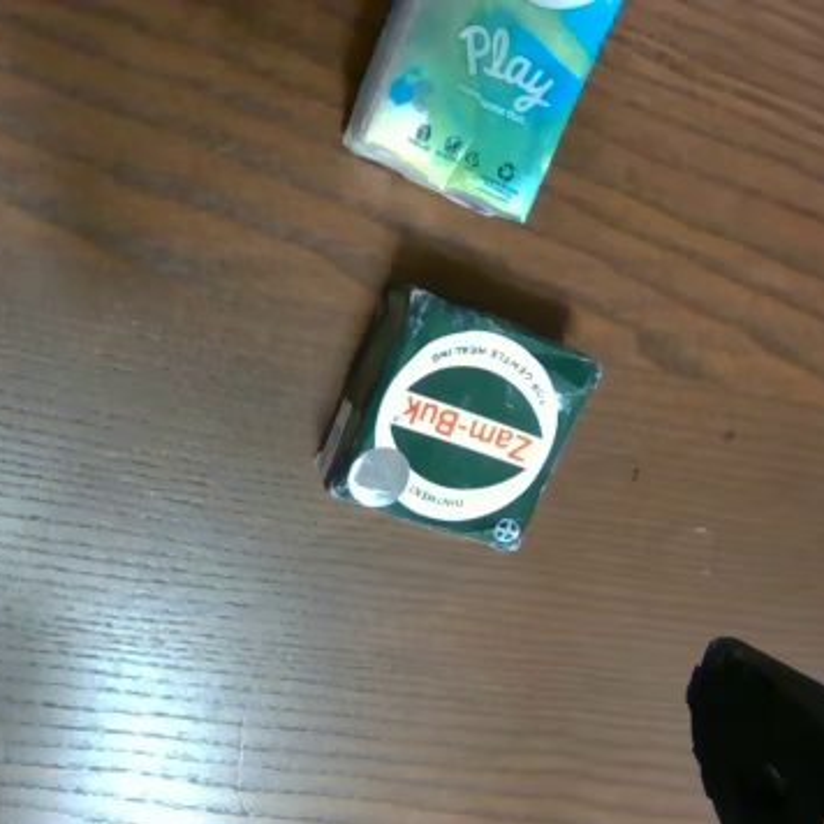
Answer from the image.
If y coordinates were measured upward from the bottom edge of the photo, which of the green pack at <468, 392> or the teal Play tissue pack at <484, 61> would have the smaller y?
the green pack
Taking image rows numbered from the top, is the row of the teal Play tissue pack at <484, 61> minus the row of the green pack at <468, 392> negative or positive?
negative
